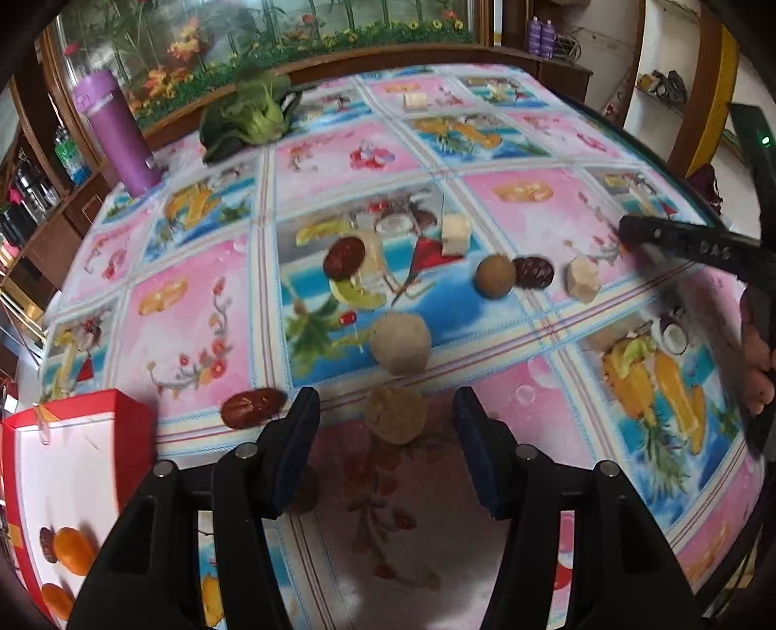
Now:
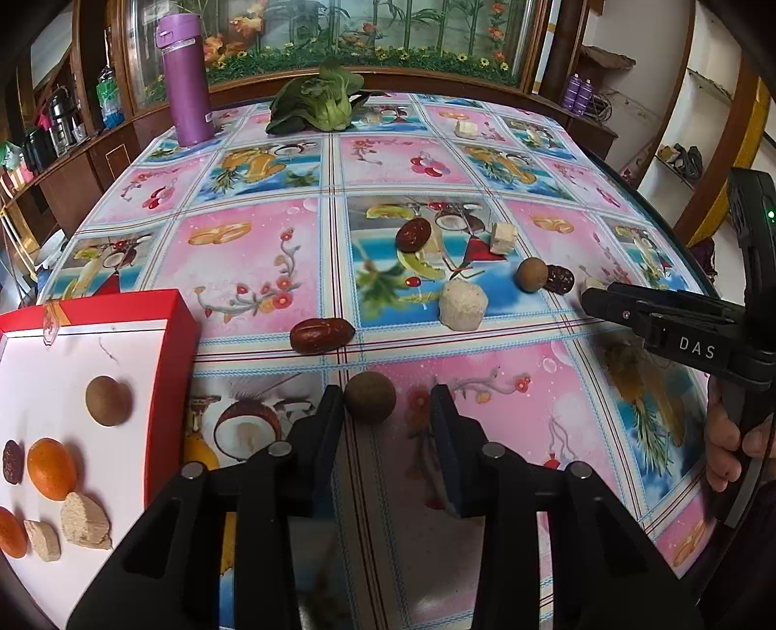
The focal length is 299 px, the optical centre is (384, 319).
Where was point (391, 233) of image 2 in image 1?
[321, 260]
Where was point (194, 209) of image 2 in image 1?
[142, 273]
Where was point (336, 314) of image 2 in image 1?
[267, 376]
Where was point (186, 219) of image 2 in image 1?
[136, 286]
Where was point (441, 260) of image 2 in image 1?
[381, 281]
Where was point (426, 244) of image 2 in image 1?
[362, 264]
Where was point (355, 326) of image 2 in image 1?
[286, 389]
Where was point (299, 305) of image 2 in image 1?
[233, 370]
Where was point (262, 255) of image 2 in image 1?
[198, 316]
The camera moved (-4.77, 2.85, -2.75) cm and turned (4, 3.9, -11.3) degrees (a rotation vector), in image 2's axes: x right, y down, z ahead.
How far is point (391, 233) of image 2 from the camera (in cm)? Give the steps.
Match in image 1: (321, 260)
Lens distortion: small
Corrected for the turn = (321, 260) rotated by (-4, -3.9, 11.3) degrees = (311, 267)
Disparity in x = 311 - 391 = -80 px
Pixels from centre = 311 - 384 = -73 px
Depth = (focal length × move right - pixels from centre × move ahead) / disparity = (299 × (-4.77) - (-73) × (-2.75)) / (-80) = (-1426.23 - 200.75) / (-80) = -1626.98 / (-80) = 20.3 cm
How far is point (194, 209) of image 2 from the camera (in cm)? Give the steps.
Match in image 1: (142, 273)
Lens distortion: too large to triangulate
Depth ≈ 21.6 cm
